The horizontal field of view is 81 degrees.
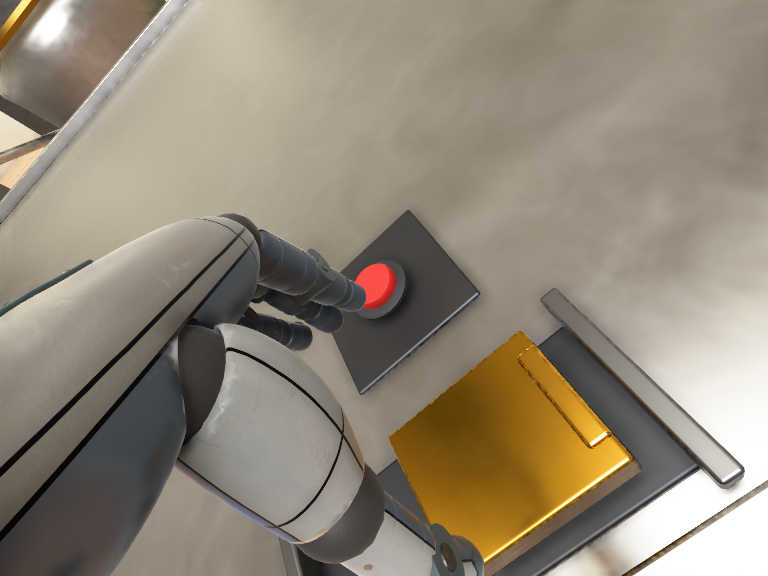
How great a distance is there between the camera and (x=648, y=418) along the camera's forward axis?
18.7 cm

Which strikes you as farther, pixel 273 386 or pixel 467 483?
pixel 467 483

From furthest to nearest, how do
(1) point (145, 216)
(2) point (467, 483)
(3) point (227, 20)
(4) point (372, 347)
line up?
1. (3) point (227, 20)
2. (1) point (145, 216)
3. (4) point (372, 347)
4. (2) point (467, 483)

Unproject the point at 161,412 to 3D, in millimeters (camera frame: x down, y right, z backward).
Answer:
(18, -33, -66)

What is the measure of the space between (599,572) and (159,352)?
0.20m

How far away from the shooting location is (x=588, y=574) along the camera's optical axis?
18.3 cm

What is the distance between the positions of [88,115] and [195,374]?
1438 mm

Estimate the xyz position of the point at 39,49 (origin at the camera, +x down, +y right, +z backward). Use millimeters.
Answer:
(-942, -1360, -1762)

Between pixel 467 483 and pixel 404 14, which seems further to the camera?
pixel 404 14

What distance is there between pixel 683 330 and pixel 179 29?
1.22 metres

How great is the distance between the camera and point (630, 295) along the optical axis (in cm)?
22.0

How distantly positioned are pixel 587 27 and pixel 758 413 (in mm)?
270

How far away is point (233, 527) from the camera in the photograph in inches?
11.83

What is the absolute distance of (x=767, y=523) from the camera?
0.14 m

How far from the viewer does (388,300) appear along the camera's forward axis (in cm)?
28.9

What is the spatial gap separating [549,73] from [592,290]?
0.17m

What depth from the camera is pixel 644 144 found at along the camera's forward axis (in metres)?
0.25

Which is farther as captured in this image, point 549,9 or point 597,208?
point 549,9

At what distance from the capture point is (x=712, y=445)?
157mm

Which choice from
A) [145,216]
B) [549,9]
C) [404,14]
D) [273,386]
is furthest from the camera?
[145,216]

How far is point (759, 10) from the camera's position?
0.25 metres

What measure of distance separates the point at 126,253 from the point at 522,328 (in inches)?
8.01

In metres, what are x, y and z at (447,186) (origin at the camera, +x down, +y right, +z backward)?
(-0.074, 0.046, -0.324)
